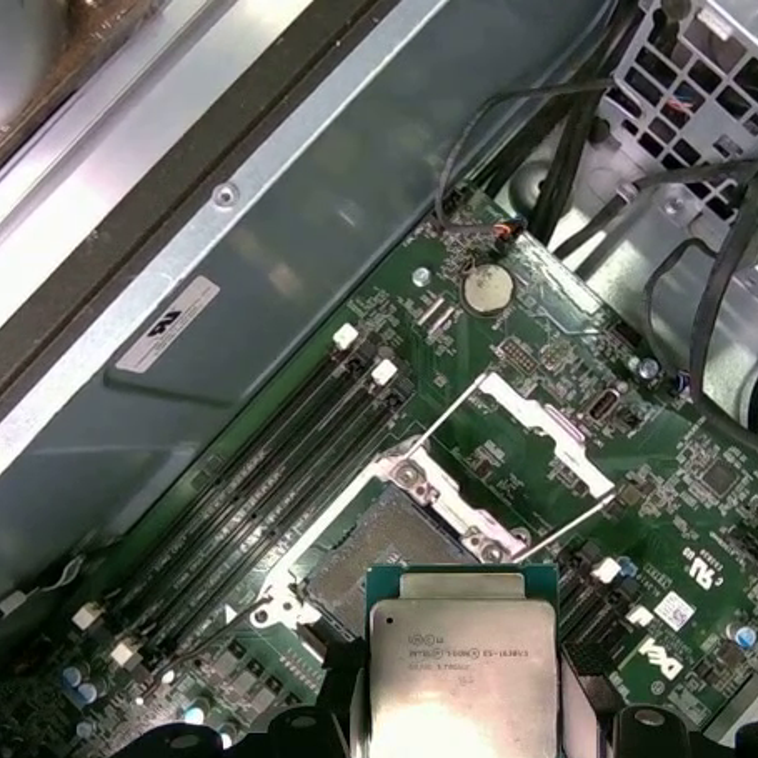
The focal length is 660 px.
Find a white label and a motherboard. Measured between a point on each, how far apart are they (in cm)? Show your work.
White label: at (144, 354), depth ≈ 16.1 cm
Motherboard: at (473, 362), depth ≈ 27.2 cm
Gap in the image plane ≈ 9.0 cm
Depth gap = 27.2 − 16.1 = 11.1 cm
Distance = √(gap in the image plane² + depth gap²) = √(9.0² + 11.1²) = 14.3 cm
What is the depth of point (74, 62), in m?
0.292
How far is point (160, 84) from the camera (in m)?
0.296
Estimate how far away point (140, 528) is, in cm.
26.8
